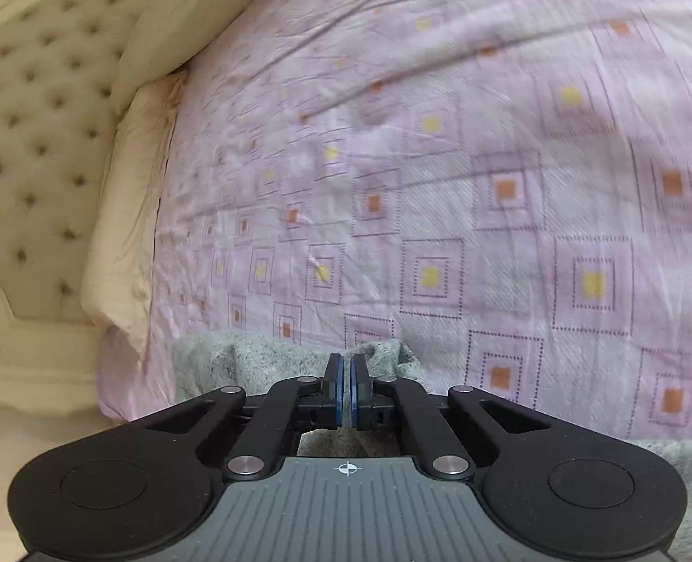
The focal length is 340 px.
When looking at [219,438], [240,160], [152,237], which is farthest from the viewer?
[152,237]

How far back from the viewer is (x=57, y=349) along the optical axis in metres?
0.750

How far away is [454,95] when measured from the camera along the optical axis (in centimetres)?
17.2

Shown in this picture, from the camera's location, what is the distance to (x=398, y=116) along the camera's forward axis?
0.661 feet

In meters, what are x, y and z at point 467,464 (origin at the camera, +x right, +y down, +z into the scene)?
(0.023, 0.034, 0.056)

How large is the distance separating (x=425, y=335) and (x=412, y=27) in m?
0.210

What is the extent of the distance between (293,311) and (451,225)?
0.447 feet

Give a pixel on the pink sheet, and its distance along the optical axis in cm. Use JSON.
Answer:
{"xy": [490, 159], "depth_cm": 15.7}

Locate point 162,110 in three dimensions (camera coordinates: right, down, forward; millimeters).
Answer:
(-422, -393, 649)

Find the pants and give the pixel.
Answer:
(267, 359)

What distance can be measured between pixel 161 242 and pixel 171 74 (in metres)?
0.444

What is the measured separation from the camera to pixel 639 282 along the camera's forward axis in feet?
0.341

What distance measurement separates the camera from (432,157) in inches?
7.15

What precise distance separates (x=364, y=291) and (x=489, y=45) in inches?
6.68

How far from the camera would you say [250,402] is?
89 mm

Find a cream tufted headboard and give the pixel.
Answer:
(30, 136)

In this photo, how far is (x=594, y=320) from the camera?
118 mm

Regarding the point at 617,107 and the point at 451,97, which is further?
the point at 451,97

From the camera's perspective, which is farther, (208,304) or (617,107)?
(208,304)

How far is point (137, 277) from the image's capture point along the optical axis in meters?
0.610
